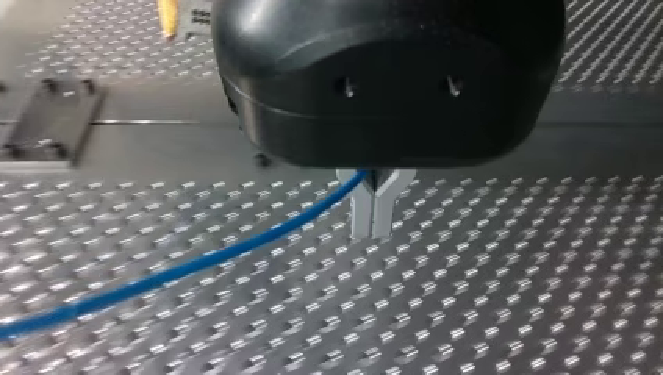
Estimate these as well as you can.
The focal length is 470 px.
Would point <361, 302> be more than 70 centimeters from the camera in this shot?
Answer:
no
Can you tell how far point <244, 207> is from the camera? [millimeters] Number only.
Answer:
317
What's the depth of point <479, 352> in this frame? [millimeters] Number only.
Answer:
259
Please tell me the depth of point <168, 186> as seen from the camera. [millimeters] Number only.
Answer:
324
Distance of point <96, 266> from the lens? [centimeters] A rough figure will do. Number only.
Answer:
28
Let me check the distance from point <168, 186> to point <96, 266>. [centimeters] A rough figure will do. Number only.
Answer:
7
